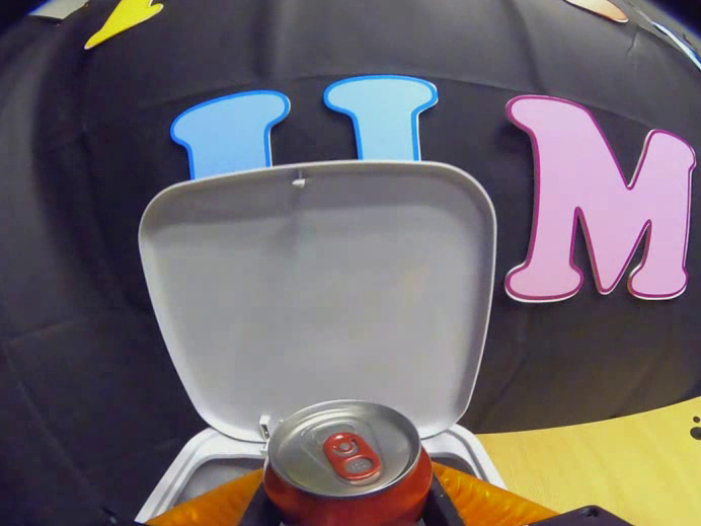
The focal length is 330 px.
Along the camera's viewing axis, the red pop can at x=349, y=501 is 7 centimeters out.
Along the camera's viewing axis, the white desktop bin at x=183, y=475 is 16 centimeters out.
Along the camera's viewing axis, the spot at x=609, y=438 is 39 centimeters out.
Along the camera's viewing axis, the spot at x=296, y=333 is 18 centimeters out.
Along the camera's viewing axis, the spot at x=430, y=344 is 18 centimeters out.
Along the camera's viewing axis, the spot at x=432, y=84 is 32 centimeters out.
